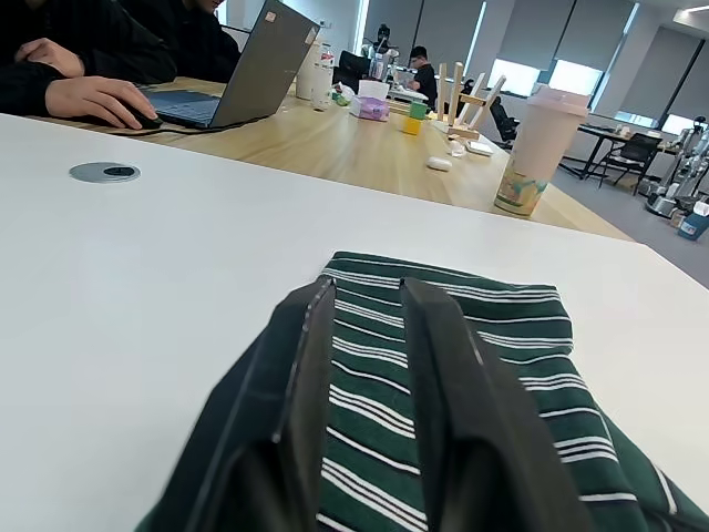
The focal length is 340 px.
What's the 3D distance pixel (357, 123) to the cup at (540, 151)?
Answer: 26.1 in
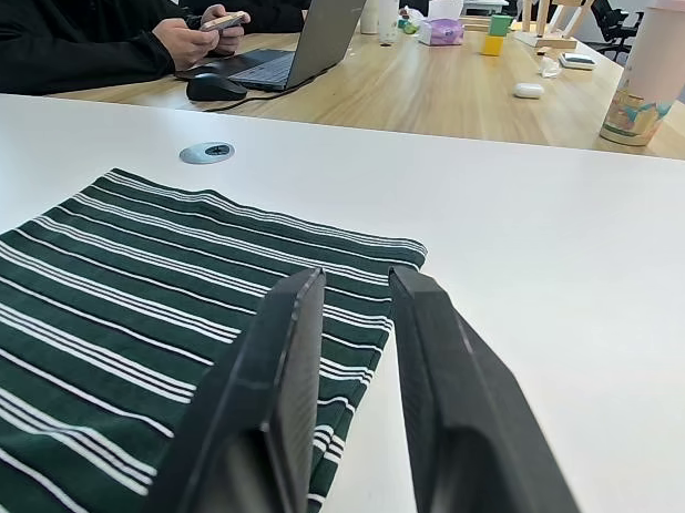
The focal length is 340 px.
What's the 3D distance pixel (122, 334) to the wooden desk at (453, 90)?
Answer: 26.5 in
